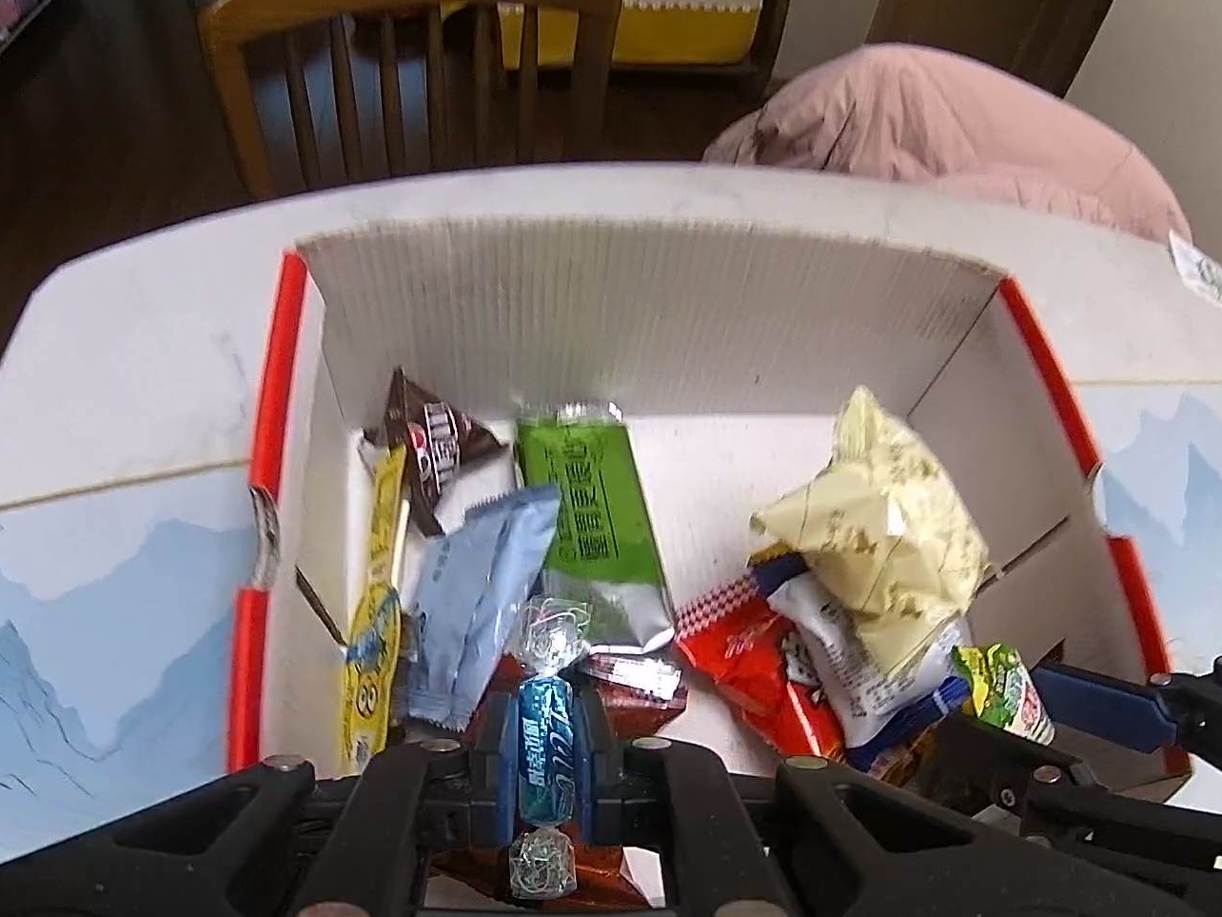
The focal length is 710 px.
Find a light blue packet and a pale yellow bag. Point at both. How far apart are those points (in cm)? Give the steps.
Light blue packet: at (483, 592), depth ~ 23.2 cm
Pale yellow bag: at (883, 526), depth ~ 18.6 cm
Difference in the image plane ~ 11.8 cm
Depth difference = 23.2 - 18.6 = 4.6 cm
Straight-line distance = sqrt(difference in the image plane**2 + depth difference**2) = sqrt(11.8**2 + 4.6**2) = 12.7 cm
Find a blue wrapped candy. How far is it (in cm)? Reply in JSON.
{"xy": [545, 747], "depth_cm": 13.1}
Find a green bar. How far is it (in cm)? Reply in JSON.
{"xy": [595, 515], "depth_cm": 26.5}
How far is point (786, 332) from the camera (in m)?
0.274
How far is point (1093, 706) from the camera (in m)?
0.164
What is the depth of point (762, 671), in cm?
23.9
